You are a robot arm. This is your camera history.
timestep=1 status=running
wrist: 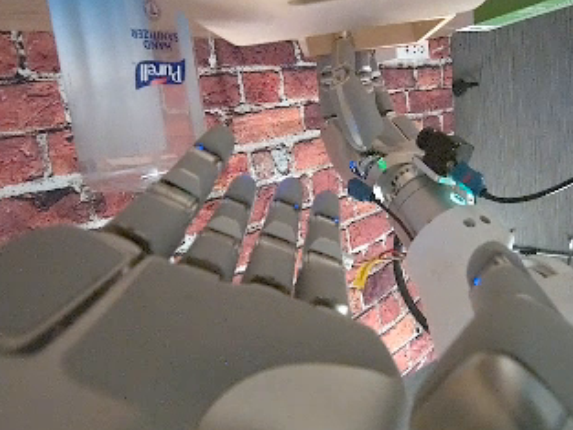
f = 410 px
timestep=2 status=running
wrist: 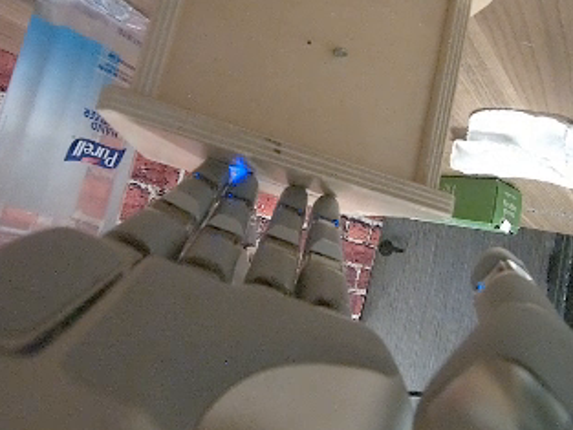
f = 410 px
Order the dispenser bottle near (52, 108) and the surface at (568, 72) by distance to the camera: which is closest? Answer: the surface at (568, 72)
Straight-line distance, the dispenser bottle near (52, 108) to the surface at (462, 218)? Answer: roughly 500 millimeters
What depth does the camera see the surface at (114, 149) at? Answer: roughly 330 millimeters
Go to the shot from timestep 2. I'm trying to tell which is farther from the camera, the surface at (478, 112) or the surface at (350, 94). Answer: the surface at (478, 112)
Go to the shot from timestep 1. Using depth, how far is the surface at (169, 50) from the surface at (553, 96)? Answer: roughly 2201 millimeters
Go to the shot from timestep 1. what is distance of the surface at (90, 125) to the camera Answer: roughly 291 millimeters
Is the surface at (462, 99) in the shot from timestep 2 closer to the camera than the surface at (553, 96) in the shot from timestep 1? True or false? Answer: true
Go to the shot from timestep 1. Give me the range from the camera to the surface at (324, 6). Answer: roughly 185 millimeters
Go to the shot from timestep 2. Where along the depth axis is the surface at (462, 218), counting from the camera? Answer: roughly 564 millimeters
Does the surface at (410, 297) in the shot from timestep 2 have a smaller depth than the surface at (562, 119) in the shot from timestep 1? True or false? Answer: false
